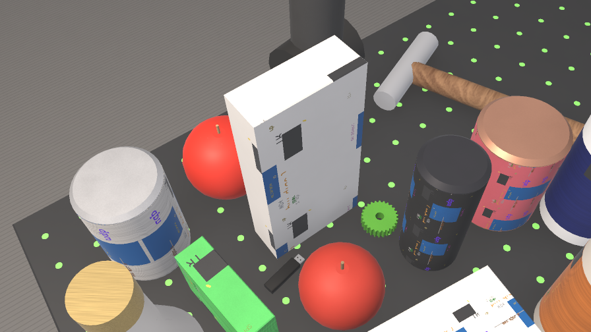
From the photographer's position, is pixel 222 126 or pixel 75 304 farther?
pixel 222 126

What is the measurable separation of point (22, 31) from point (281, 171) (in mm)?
2025

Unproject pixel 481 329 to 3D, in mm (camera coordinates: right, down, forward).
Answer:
(122, 107, 355)

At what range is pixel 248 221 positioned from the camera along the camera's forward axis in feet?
1.710

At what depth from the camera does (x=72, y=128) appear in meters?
1.760

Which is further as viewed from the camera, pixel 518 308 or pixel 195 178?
pixel 195 178

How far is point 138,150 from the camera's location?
0.438m

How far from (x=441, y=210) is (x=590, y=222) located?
156mm

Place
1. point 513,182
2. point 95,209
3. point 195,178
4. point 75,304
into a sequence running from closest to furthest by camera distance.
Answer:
point 75,304
point 95,209
point 513,182
point 195,178

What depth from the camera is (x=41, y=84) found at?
1889 mm

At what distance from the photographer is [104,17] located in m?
2.088

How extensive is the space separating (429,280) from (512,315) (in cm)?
12.0

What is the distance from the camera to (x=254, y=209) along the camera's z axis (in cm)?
46.6

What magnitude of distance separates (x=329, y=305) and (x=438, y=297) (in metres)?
0.085

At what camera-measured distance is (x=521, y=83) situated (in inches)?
23.92

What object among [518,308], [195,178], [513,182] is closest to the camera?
[518,308]

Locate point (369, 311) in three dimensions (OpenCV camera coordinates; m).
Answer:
(0.057, 0.113, 0.418)

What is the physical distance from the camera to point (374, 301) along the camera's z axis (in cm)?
41.8

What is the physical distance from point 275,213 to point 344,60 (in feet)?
0.448

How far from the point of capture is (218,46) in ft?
6.420

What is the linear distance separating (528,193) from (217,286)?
263mm

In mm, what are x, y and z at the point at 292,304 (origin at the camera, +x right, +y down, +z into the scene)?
(-3, 120, 470)
